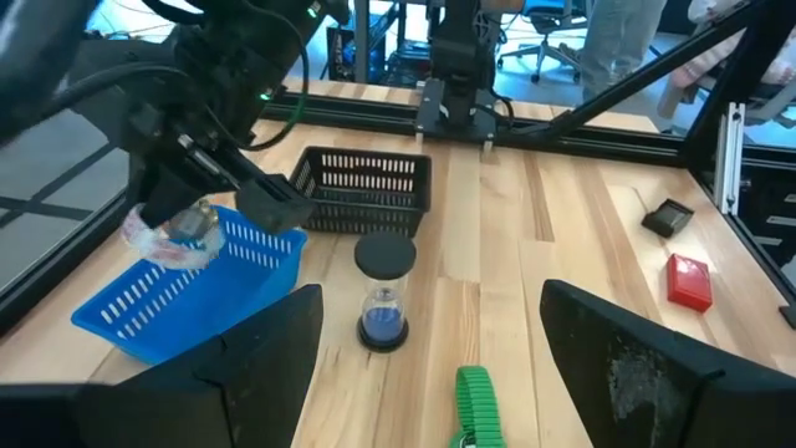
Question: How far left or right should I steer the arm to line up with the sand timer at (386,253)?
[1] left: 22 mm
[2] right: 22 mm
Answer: [1]

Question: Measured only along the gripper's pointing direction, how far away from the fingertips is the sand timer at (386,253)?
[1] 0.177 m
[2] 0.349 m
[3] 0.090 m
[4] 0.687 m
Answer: [1]

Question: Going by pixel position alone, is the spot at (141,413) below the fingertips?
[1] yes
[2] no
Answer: [1]

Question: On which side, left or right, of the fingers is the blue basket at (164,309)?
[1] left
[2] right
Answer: [1]

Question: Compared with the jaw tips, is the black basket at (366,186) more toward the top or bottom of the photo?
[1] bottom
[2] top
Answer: [2]

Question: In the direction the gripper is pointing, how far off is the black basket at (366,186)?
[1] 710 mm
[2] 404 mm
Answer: [2]

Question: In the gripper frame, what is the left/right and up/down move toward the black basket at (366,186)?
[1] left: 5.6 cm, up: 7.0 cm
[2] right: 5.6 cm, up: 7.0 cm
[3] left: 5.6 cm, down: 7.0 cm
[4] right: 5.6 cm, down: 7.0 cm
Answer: [3]

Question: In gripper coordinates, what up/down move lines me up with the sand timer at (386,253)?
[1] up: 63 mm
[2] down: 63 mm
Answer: [2]

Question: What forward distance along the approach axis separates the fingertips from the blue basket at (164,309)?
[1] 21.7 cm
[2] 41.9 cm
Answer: [1]

